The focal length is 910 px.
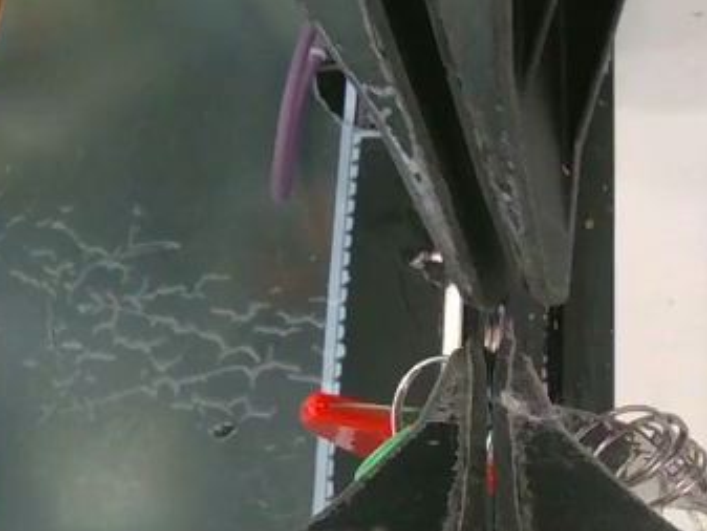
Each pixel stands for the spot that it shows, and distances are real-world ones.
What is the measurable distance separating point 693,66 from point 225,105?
0.291 meters

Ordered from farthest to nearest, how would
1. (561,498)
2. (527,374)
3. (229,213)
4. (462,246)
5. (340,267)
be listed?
(229,213) > (340,267) > (462,246) > (527,374) > (561,498)

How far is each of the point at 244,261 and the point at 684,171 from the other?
26.4 cm

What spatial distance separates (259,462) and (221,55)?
0.860 feet

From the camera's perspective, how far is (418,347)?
1.671 ft

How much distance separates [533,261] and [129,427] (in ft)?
1.479

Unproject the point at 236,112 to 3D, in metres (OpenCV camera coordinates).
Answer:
(-0.071, -0.097, 0.590)

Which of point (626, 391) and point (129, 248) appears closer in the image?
point (626, 391)

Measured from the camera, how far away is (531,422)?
105 millimetres

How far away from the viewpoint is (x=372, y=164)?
54.8cm

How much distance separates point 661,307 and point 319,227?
0.205m

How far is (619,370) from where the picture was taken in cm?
47.2

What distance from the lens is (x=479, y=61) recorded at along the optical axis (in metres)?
0.131

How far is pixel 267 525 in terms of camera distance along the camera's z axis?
512mm

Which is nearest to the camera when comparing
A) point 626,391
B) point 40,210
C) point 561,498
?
point 561,498

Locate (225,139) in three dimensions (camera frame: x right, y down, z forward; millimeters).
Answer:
(-77, -79, 588)

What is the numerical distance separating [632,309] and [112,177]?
34.0cm

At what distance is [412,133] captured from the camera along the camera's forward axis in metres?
0.140

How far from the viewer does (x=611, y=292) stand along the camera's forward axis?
484 millimetres

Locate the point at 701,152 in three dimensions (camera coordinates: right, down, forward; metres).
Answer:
(0.196, -0.064, 0.485)

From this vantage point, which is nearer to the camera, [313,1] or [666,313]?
[313,1]

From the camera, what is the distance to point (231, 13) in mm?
613

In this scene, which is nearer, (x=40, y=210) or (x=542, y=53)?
(x=542, y=53)
